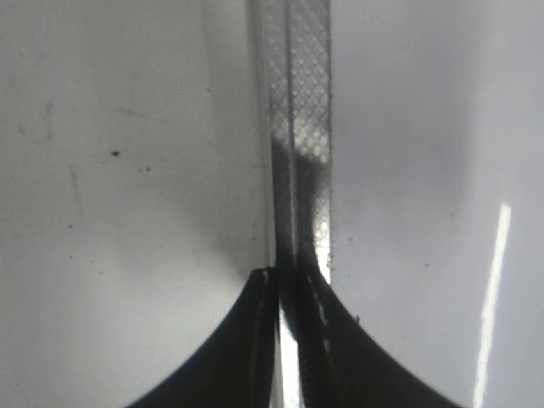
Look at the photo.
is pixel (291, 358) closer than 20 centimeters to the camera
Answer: Yes.
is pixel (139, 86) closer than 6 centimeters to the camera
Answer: No.
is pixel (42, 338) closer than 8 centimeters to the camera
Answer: No.
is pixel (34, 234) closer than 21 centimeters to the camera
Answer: Yes.
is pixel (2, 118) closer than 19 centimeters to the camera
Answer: Yes.
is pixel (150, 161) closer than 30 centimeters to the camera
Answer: Yes.
